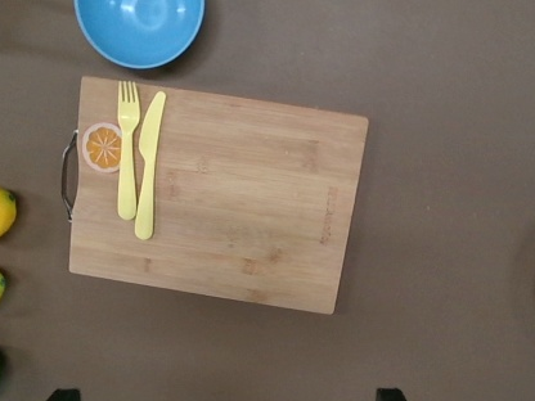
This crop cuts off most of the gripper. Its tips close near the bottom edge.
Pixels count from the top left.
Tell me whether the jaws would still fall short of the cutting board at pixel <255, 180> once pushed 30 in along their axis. No
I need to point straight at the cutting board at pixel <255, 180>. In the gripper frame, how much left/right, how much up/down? Right by 0.1 in and up by 2.4 in
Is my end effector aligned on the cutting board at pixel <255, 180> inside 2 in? No
